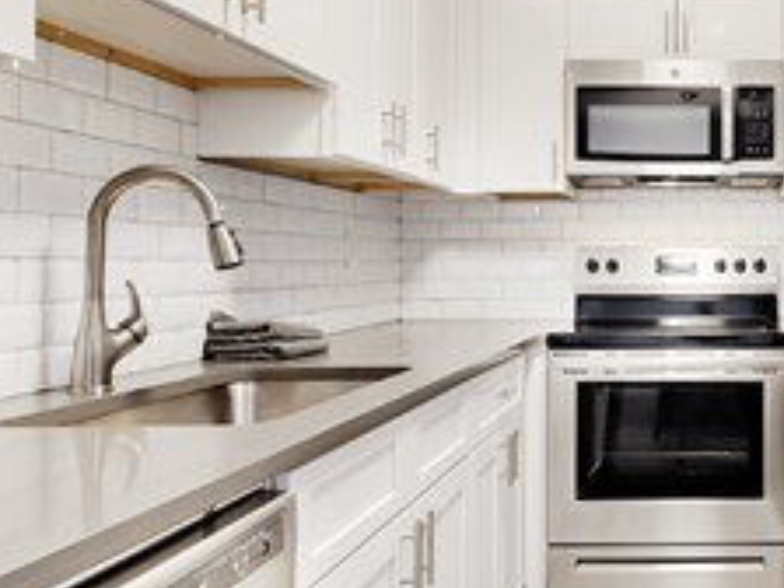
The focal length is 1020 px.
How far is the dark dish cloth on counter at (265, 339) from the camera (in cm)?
229.7
